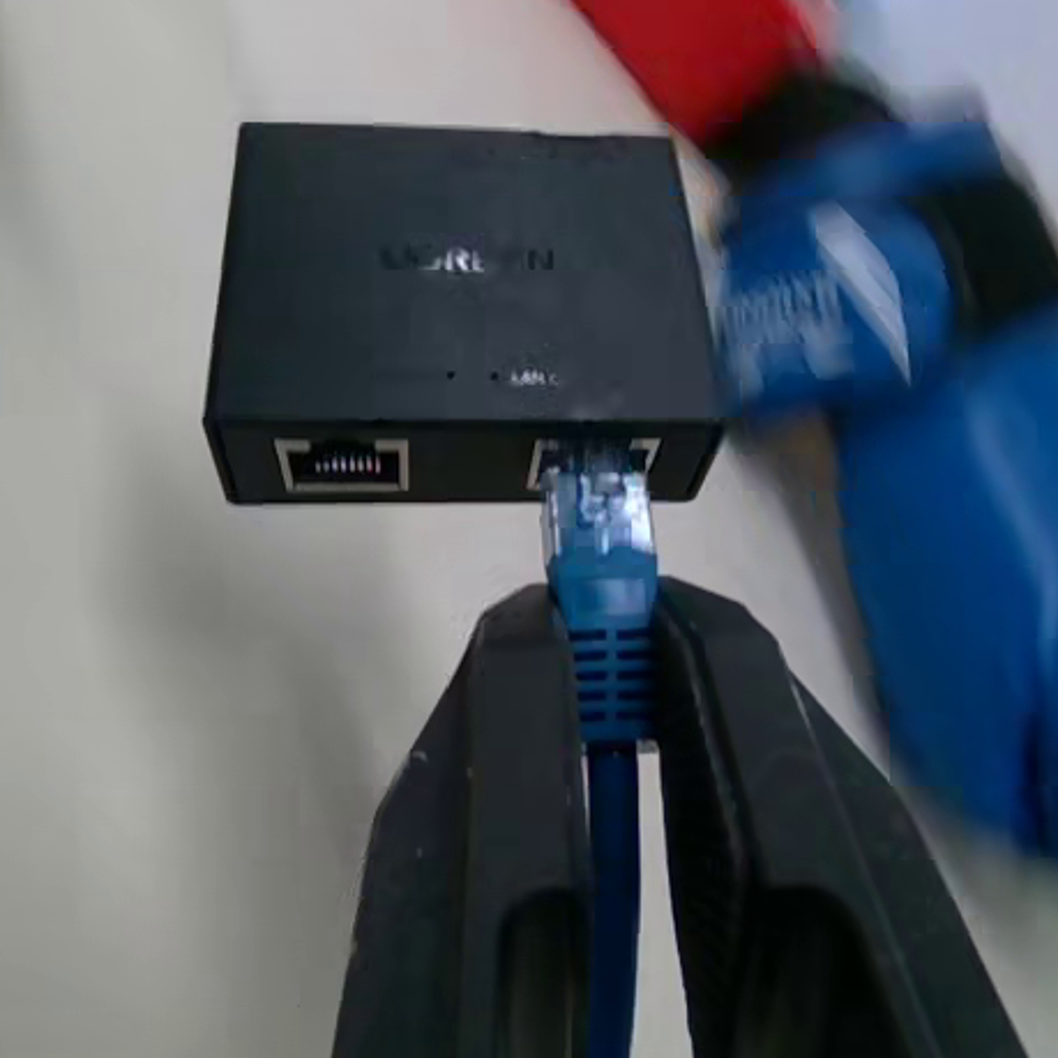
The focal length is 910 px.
width (the small black plastic box) (inches): 2.2
camera depth of the small black plastic box (inches): 4.2
